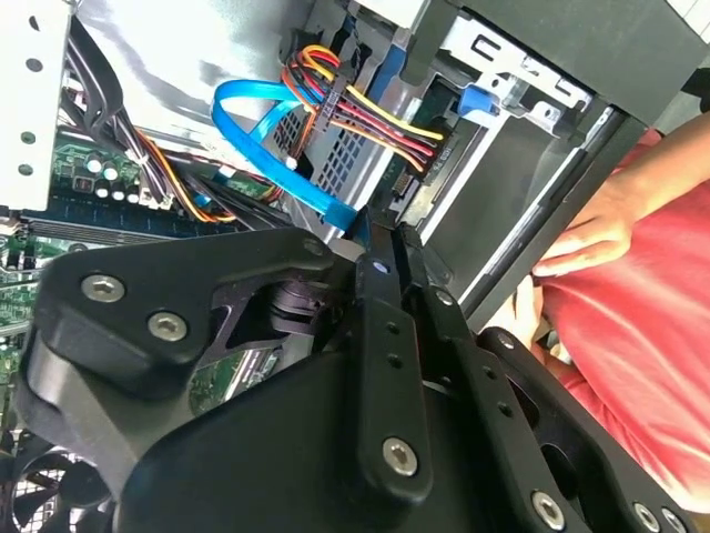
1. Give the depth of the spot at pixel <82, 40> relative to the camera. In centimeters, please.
13.9 cm or so.
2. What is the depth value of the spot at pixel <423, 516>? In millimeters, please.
The depth is 63 mm.
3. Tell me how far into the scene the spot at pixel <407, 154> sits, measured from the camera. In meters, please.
0.179 m from the camera.
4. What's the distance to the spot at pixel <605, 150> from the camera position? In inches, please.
The camera is 7.7 in from the spot at pixel <605, 150>.
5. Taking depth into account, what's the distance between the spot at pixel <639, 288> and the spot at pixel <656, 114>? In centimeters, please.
approx 54.2 cm
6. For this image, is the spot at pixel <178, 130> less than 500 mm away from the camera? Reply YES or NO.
YES
